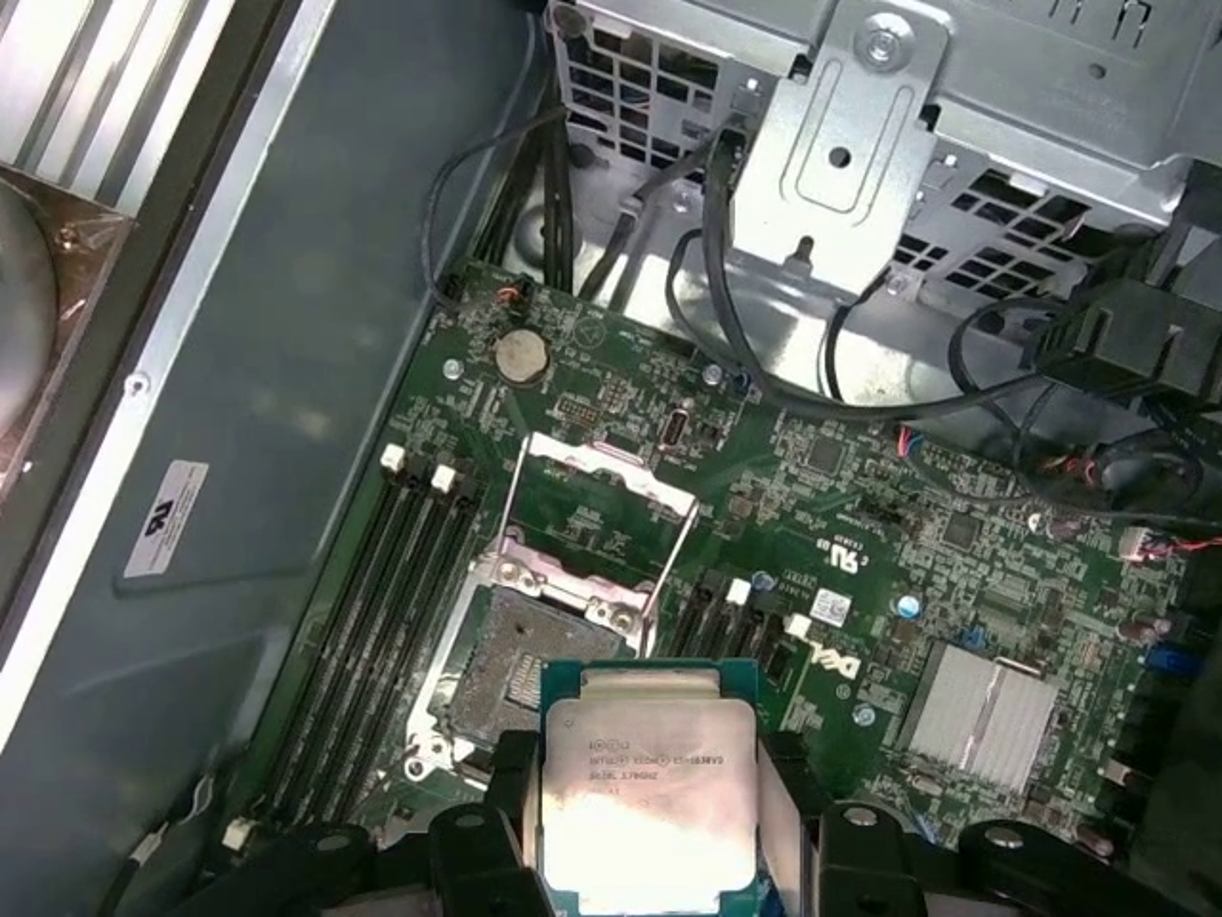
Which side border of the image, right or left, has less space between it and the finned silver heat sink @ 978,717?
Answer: right
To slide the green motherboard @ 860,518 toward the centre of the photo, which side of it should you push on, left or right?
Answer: right
